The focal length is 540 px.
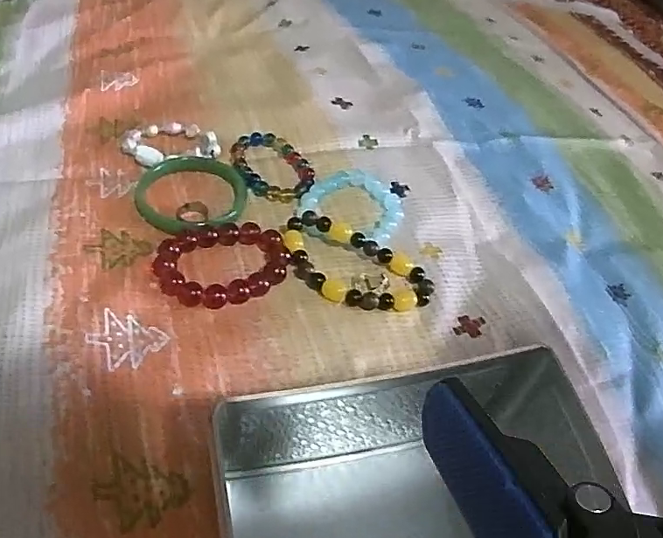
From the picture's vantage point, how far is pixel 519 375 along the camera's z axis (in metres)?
0.22

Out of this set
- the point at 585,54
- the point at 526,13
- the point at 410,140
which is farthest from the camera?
the point at 526,13

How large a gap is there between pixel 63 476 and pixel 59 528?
2.5 cm

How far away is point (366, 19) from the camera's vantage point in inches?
23.81

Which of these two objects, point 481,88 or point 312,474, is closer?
point 312,474

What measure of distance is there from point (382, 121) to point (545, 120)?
0.629 feet

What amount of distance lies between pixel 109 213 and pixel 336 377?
0.17m

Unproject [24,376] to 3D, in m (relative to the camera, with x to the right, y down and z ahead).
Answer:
(-0.144, 0.054, 0.223)

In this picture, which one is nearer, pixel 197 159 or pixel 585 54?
pixel 197 159

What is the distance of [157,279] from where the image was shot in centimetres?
28.9

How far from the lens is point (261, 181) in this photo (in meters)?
0.36

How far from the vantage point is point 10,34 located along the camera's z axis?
45.8cm

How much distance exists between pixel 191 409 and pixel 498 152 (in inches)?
13.03

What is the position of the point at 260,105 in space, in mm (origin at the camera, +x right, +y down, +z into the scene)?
(-56, -134, 425)

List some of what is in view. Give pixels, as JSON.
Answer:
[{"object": "yellow-and-dark bead bracelet", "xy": [362, 272]}, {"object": "pale blue bracelet", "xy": [353, 206]}, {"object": "green bangle", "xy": [191, 195]}, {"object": "white bead bracelet", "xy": [170, 141]}, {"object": "red bead bracelet", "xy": [224, 265]}, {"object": "multicolour bead bracelet", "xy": [272, 167]}]

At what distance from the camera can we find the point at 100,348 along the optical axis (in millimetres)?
246

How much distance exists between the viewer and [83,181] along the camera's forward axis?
1.089 ft

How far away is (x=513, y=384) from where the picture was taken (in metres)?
0.22
